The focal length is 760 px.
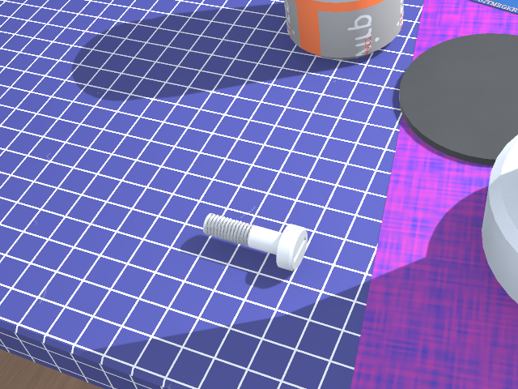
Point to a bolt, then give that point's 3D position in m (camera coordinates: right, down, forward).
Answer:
[261,238], at (0.001, 0.019, 0.318)

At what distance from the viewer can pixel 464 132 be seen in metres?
0.357

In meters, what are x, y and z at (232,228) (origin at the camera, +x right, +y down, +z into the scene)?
(-0.011, 0.014, 0.323)

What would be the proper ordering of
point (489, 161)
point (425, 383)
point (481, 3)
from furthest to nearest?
point (481, 3)
point (489, 161)
point (425, 383)

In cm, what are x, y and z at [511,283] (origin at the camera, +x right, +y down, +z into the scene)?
(9.7, 3.4, 29.0)

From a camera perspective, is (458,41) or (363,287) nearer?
(363,287)

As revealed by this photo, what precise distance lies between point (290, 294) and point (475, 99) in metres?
0.141

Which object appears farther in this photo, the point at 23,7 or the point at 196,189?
the point at 23,7

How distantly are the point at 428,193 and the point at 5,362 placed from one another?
917 millimetres

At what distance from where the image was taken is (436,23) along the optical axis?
0.421m

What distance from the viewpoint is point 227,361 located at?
0.973ft

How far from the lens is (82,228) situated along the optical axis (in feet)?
1.154

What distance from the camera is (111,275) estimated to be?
331 millimetres

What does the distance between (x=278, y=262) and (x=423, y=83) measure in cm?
13.3

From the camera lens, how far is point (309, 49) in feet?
1.335

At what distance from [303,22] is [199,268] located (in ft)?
0.486

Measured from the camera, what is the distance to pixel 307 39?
1.321 ft

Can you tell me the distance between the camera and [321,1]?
379mm
